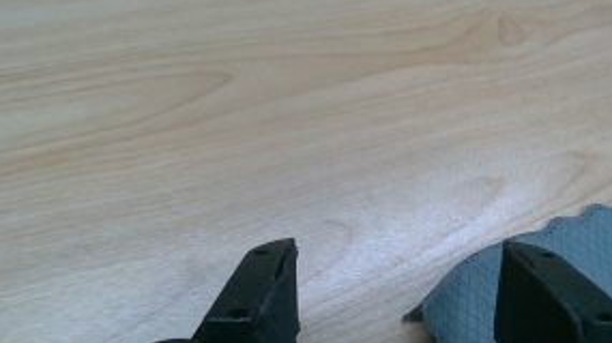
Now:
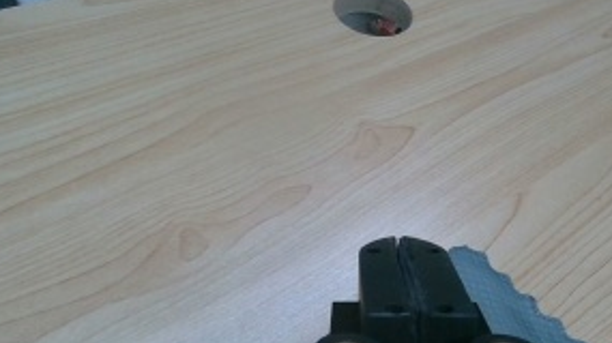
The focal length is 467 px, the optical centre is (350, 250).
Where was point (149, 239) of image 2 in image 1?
[467, 16]
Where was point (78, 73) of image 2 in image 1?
out of view
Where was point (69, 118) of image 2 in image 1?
out of view
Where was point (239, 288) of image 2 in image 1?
[560, 83]
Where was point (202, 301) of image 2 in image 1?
[524, 85]
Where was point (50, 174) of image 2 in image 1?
out of view
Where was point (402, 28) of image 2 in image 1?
out of view
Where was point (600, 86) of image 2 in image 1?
out of view
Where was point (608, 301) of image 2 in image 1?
out of view
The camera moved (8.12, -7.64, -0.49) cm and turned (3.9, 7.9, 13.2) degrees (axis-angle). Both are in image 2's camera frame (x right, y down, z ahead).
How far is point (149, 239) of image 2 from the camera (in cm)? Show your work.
Same point in image 1: (467, 16)
Lens distortion: small
Corrected for the turn = (467, 16) rotated by (-3.9, -7.9, -13.2) degrees = (349, 46)
Shift in x = 349 − 149 = 200 px
Pixels from centre = 349 − 350 = -1 px
Depth = (focal length × move right − pixels from centre × move ahead) / shift = (467 × 8.12 − (-1) × (-0.49)) / 200 = (3792.04 − 0.49) / 200 = 3791.55 / 200 = 19.0 cm
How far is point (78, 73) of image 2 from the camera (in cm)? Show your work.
Same point in image 1: out of view, so can't triangulate
Depth by eye ≈ 22.7 cm
